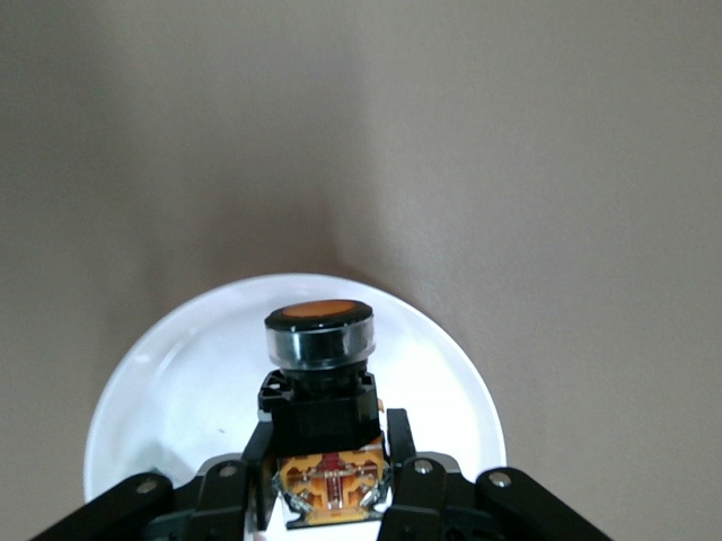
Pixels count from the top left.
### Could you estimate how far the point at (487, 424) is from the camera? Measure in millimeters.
The point at (487, 424) sits about 201 millimeters away.

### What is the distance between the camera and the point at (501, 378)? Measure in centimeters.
21.4 centimeters.

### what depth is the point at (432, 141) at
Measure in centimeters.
20.1 centimeters, roughly.

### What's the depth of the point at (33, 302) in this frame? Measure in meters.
The depth is 0.199 meters.

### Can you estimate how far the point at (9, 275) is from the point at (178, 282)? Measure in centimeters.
approx 7.6 centimeters

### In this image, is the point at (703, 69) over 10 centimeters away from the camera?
yes

